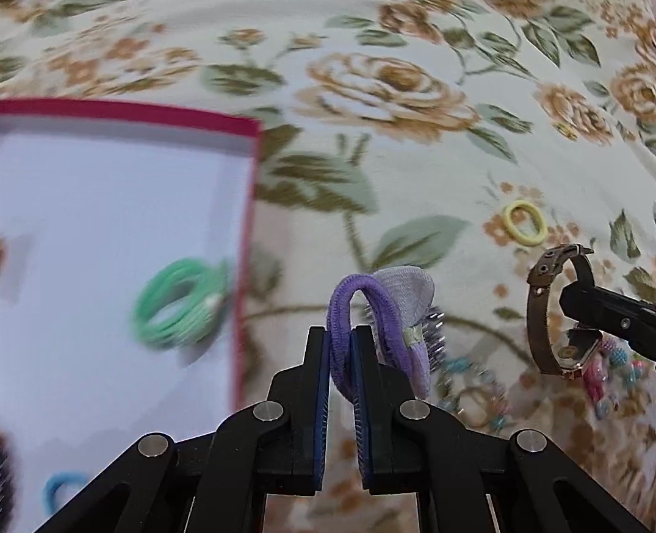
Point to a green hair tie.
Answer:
(180, 301)

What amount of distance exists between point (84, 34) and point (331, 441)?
38.5 centimetres

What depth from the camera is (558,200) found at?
10.86 inches

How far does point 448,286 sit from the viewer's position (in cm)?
21.5

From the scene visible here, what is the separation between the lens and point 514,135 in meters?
0.304

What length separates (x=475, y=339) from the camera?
0.201 metres

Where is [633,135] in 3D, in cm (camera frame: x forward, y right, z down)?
(43.2, 49.4, -20.3)

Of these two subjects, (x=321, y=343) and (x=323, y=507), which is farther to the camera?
(x=323, y=507)

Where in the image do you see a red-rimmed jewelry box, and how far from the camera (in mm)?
(247, 215), 197 mm

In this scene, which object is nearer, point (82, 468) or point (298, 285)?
point (82, 468)

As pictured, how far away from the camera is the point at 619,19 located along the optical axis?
1.396ft

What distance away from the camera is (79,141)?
0.646 ft

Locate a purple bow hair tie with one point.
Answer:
(382, 313)

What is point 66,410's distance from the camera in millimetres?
133

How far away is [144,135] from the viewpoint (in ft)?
0.683

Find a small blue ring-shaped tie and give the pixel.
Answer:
(55,486)

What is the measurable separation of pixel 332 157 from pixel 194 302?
0.137 m

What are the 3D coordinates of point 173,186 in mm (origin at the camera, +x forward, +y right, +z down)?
(203, -91, -45)

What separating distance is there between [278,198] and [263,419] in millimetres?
163

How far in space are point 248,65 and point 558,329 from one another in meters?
0.302

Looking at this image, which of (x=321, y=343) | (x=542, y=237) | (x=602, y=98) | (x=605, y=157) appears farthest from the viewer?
(x=602, y=98)
